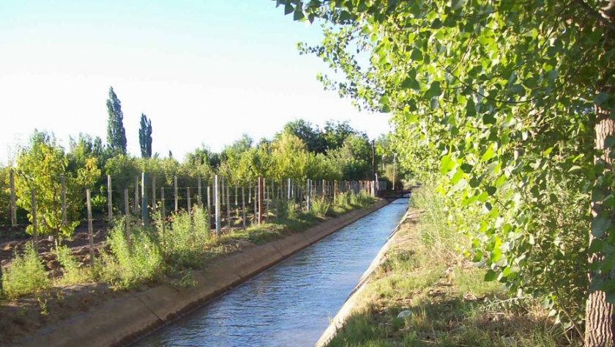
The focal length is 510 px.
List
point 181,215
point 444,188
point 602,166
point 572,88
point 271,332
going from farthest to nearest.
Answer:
point 181,215 > point 271,332 > point 444,188 > point 572,88 > point 602,166

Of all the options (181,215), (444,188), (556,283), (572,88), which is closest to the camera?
(572,88)

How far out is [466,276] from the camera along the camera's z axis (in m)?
8.38

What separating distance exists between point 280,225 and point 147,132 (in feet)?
192

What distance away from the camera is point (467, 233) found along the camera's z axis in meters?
6.17

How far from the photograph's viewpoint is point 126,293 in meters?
10.8

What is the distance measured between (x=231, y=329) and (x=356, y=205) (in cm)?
3169

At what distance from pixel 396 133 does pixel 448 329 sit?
18.8ft

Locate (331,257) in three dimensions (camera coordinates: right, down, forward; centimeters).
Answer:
(93, 326, 1995)

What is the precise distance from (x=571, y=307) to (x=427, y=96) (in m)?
3.31

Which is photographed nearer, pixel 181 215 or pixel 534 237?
pixel 534 237

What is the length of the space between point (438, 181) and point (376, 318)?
2.23m

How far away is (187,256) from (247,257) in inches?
150

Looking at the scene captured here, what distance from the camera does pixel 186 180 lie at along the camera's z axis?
30750mm

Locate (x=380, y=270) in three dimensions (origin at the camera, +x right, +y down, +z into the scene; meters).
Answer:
(1.65, 2.18, 11.54)

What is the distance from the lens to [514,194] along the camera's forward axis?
13.8 feet

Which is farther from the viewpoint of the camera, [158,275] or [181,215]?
[181,215]

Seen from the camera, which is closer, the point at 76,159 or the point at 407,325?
the point at 407,325

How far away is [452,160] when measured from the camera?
13.4 ft

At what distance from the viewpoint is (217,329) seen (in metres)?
10.9

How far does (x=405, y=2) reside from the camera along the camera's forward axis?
13.2ft

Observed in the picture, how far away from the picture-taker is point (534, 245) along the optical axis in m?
4.90

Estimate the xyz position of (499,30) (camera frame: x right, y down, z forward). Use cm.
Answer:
(150, -111, 397)
